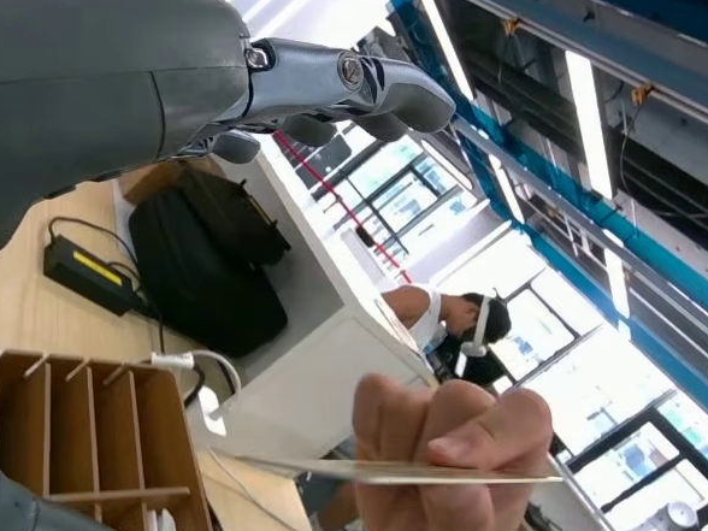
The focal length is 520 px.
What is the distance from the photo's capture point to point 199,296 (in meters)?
0.70

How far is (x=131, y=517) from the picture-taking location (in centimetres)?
27.7

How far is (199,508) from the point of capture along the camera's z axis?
29.3cm

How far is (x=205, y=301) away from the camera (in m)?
0.71

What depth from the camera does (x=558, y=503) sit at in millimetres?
2525
